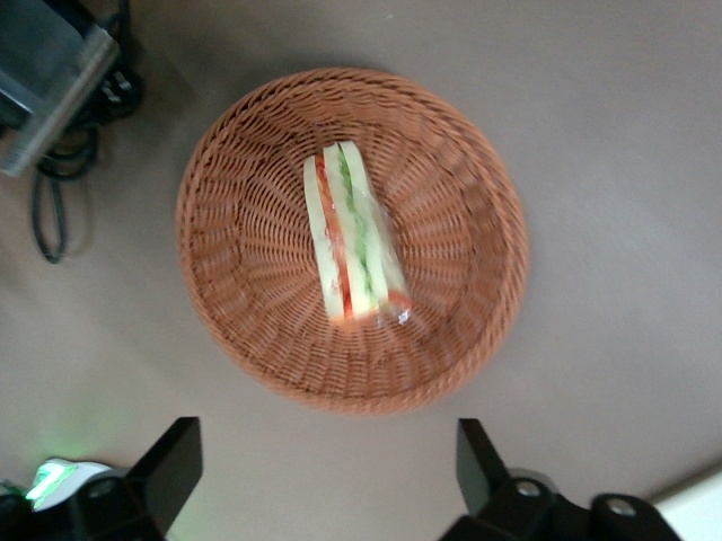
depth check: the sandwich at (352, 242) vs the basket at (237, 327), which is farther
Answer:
The basket
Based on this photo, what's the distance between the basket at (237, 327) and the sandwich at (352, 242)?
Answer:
Approximately 0.177 m
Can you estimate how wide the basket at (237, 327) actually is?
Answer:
Approximately 0.289 m
